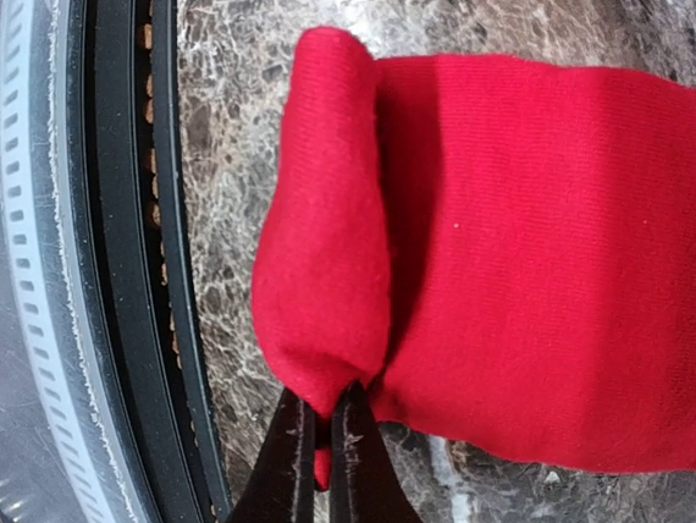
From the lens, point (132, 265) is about 12.2cm away.
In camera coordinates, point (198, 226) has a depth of 10.8cm.
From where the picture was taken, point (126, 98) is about 11.0cm away.
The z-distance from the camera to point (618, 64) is 6.4cm.
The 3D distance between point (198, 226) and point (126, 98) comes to 5.0cm.
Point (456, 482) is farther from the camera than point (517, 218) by 2.6cm.
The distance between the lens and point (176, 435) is 13.1cm.
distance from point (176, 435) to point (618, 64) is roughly 16.5cm
